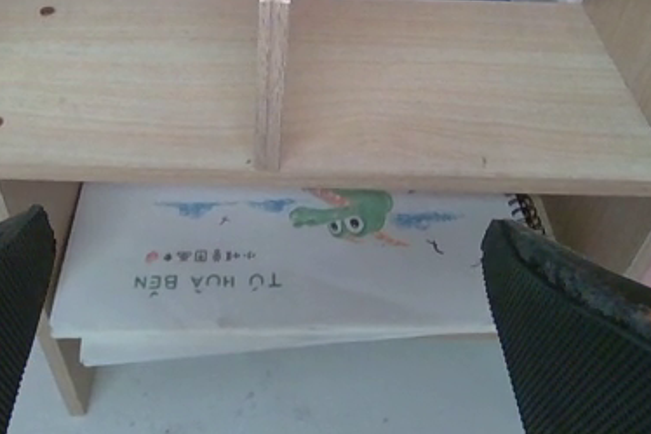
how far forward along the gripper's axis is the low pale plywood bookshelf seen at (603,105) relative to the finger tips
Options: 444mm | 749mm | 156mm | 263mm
156mm

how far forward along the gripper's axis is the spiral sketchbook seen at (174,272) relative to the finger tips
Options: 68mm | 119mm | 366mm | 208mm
119mm

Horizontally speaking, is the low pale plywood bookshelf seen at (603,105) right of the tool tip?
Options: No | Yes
Yes

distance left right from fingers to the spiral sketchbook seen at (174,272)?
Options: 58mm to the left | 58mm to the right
58mm to the left

